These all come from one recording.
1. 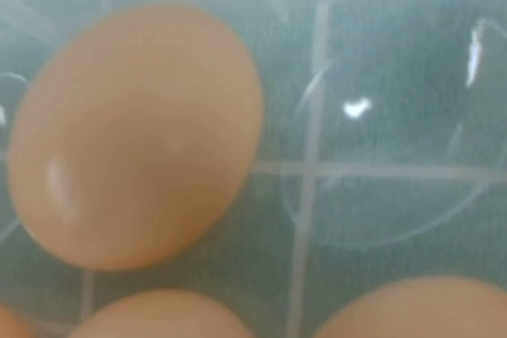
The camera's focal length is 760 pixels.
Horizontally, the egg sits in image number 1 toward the left.
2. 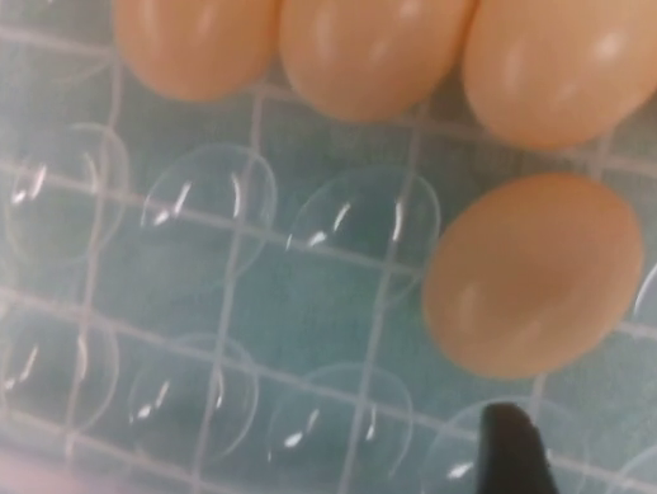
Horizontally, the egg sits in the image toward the right.
